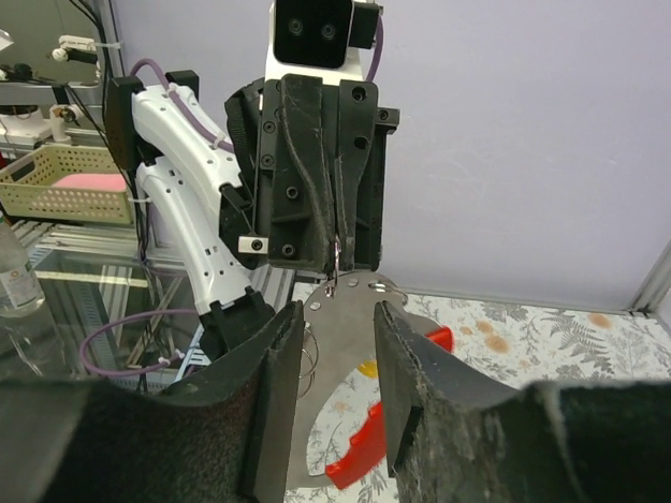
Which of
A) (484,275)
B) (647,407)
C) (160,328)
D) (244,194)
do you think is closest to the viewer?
(647,407)

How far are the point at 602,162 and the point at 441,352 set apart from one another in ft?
2.503

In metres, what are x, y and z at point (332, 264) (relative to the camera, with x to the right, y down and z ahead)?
(-0.001, 0.005, 0.149)

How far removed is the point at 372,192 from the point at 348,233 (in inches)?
3.05

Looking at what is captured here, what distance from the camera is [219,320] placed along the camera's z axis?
1.611 feet

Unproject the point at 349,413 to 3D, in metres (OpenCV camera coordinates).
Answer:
(0.019, 0.222, 0.570)

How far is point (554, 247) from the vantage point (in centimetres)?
80.2

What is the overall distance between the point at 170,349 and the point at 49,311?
0.227m

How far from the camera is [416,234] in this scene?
2.653ft

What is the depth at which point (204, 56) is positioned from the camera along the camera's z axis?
647 millimetres

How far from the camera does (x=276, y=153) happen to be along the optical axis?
0.219 metres

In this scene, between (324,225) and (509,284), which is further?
(509,284)

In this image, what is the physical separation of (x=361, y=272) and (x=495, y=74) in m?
0.608

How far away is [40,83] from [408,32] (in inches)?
22.60

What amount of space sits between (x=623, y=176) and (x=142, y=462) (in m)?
0.864

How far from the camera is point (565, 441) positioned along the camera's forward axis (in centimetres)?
3.1

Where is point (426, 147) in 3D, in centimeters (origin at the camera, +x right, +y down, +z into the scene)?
(15.5, -17.6, 71.2)

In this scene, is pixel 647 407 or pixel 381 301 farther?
pixel 381 301

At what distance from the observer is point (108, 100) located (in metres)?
0.455

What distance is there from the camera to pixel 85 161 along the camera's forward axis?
41.03 inches

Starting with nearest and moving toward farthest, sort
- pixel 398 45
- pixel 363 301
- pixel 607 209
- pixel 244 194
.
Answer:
pixel 363 301, pixel 244 194, pixel 398 45, pixel 607 209

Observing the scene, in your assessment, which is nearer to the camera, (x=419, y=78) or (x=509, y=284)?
(x=419, y=78)

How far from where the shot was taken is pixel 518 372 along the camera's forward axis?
0.656 meters
